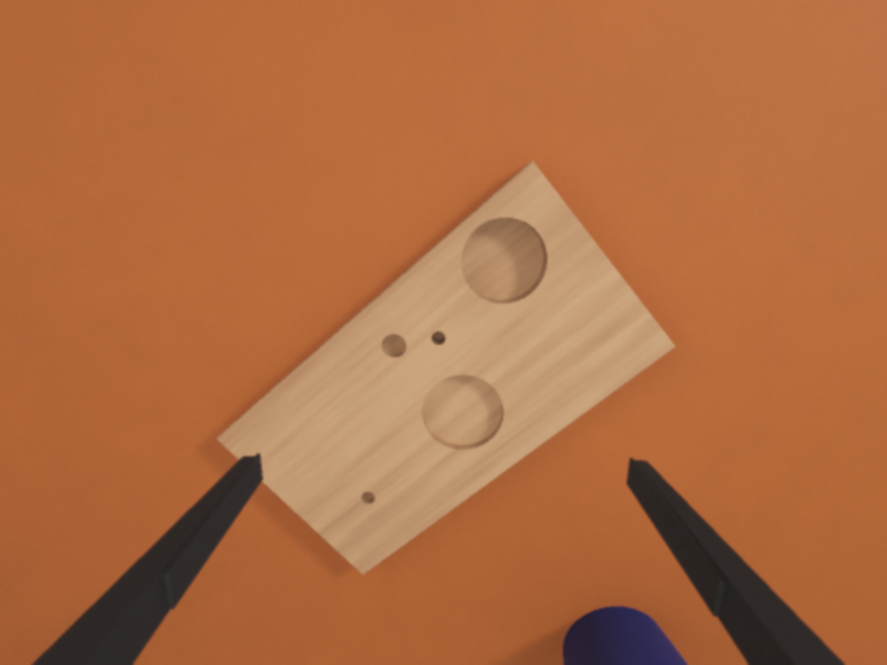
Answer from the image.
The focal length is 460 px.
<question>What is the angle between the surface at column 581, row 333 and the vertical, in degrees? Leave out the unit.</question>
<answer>90</answer>
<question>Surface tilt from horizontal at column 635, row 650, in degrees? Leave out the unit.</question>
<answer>80</answer>
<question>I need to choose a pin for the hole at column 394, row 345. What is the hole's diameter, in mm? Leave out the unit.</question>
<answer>11</answer>
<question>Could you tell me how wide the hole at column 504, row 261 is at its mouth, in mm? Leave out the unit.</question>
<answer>35</answer>
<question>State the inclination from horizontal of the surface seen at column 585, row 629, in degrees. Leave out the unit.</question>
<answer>79</answer>
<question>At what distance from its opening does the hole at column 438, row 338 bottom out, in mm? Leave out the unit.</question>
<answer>9</answer>
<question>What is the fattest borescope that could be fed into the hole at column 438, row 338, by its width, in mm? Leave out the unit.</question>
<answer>6</answer>
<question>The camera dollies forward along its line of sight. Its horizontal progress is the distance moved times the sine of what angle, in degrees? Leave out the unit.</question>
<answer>15</answer>
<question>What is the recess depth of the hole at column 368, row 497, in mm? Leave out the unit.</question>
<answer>4</answer>
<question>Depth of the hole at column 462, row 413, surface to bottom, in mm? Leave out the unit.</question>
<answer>5</answer>
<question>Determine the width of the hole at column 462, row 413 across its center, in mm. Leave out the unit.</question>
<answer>36</answer>
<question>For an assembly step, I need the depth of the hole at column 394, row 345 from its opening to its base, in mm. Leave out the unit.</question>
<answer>5</answer>
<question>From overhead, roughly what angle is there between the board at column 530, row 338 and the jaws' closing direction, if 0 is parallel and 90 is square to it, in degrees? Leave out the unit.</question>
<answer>41</answer>
